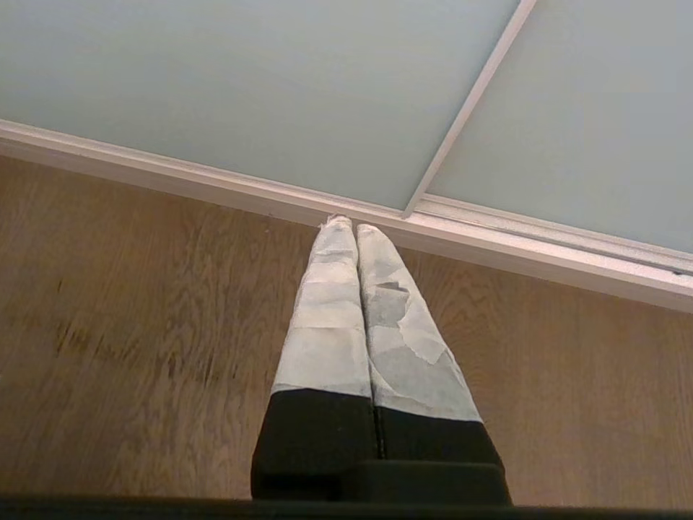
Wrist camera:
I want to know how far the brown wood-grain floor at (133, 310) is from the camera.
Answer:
70.3 centimeters
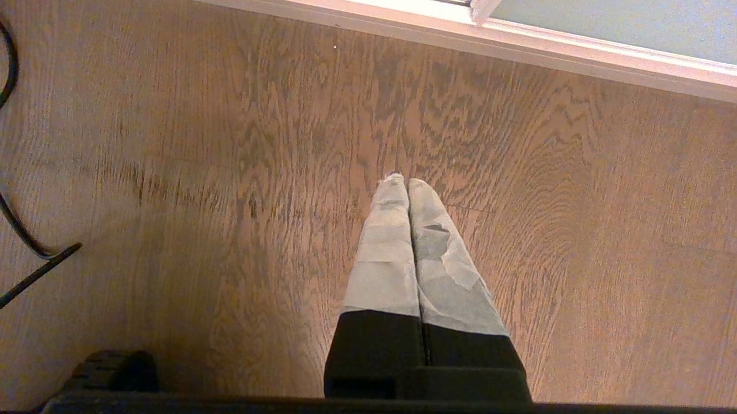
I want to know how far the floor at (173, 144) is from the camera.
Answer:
55.1 centimeters
